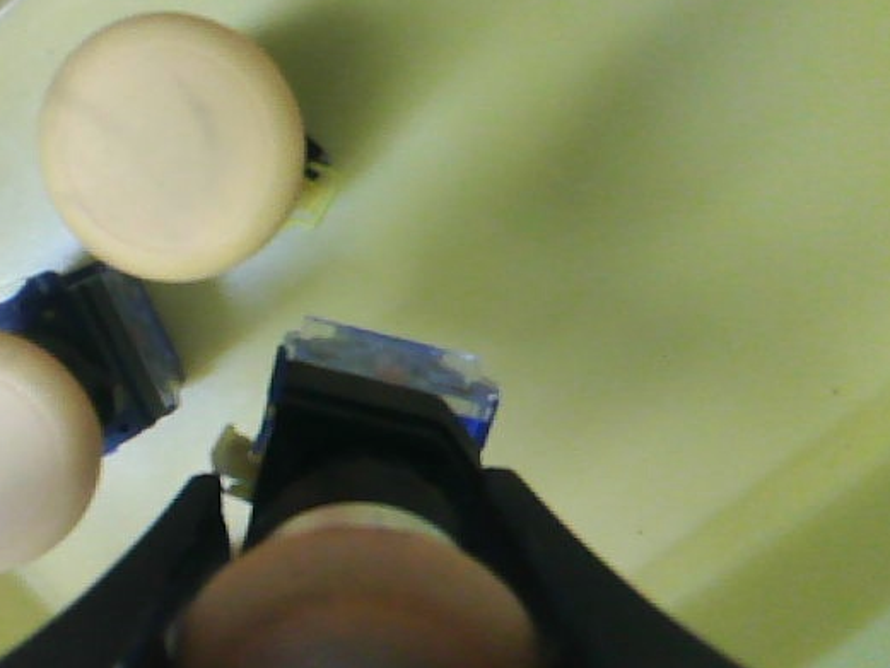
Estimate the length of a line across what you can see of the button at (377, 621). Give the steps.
Real span: about 3.2 cm
Endpoints: (183, 621), (528, 621)
Span in pixels = 528 - 183 = 345 px
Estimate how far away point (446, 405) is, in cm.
11.6
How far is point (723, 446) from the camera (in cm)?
20.9
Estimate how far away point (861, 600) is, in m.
0.189
